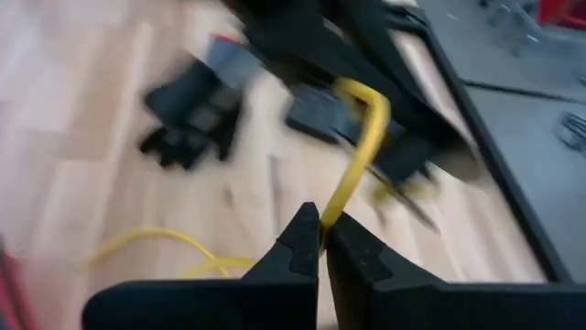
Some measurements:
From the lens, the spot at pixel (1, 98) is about 319 millimetres away.
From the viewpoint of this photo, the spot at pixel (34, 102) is 327 millimetres away.
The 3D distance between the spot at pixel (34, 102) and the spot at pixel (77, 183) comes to 119 millimetres.
